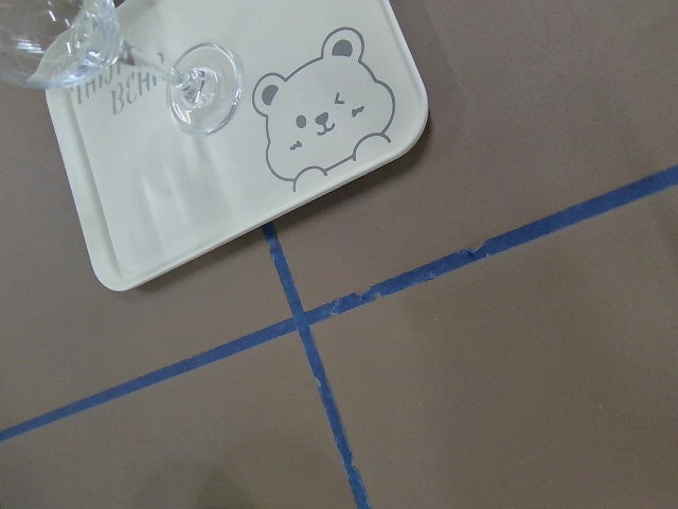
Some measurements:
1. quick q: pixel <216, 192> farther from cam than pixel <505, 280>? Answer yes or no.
yes
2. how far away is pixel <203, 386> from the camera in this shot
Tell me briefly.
38.6 cm or so.
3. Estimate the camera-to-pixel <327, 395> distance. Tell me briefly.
Pixel <327, 395> sits about 34.3 cm away.
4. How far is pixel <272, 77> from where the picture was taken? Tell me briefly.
About 36.0 cm.
